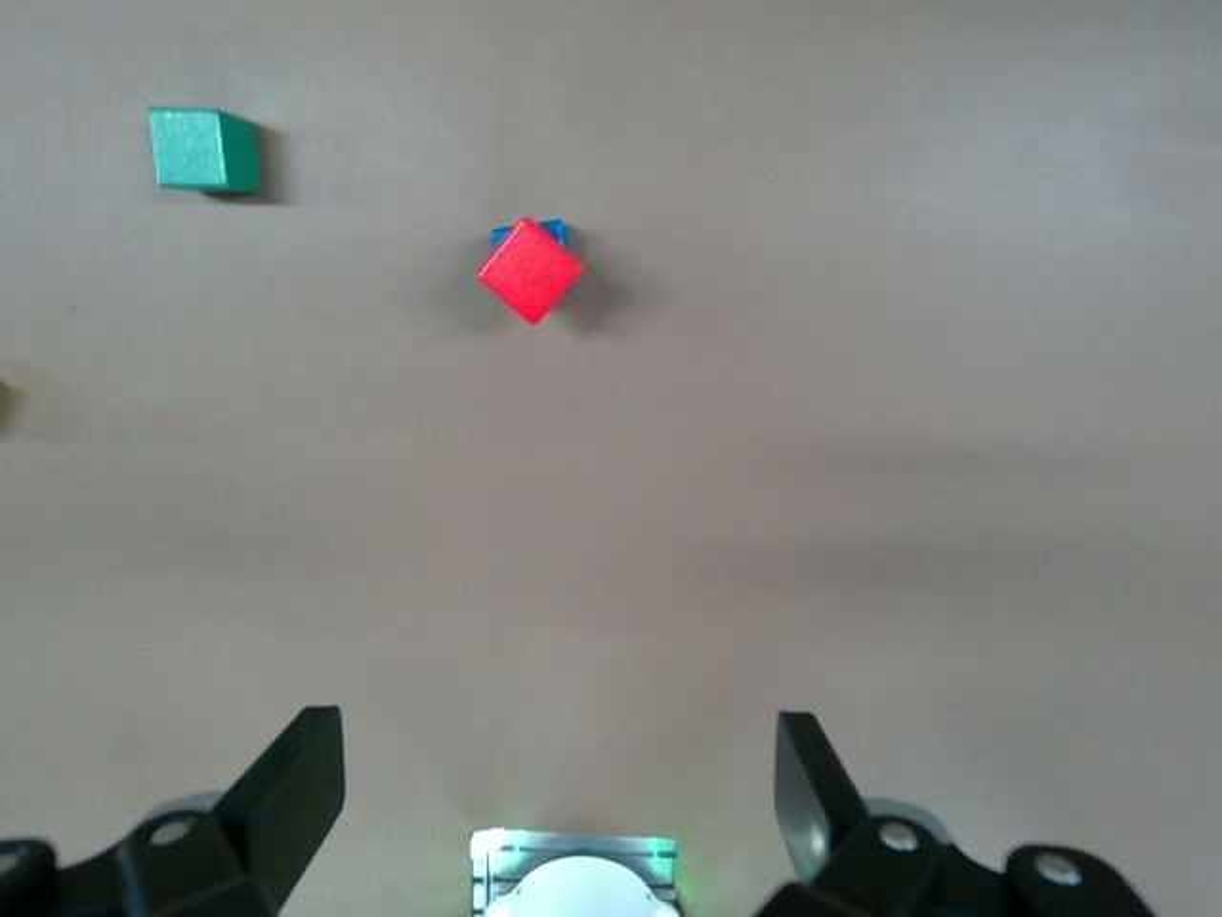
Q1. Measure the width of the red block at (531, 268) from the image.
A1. Approximately 4.9 cm.

